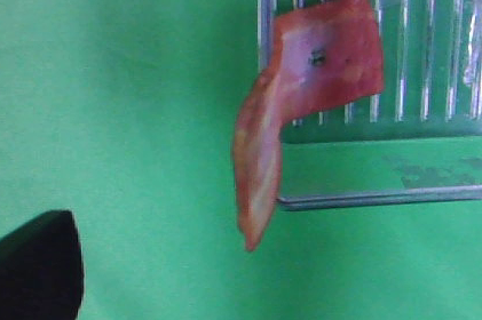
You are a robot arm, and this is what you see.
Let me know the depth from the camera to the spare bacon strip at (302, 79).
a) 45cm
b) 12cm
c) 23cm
c)
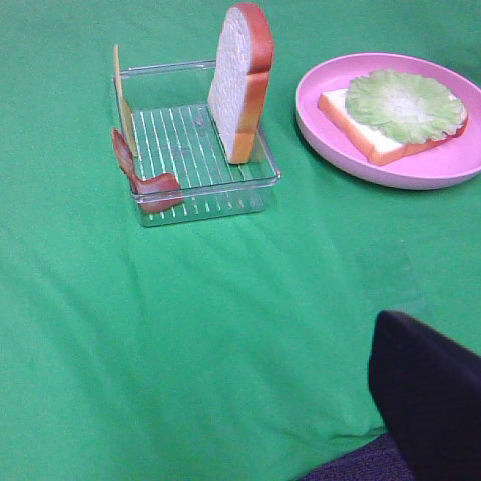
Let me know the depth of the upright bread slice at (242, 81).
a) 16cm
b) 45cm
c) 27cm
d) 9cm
b)
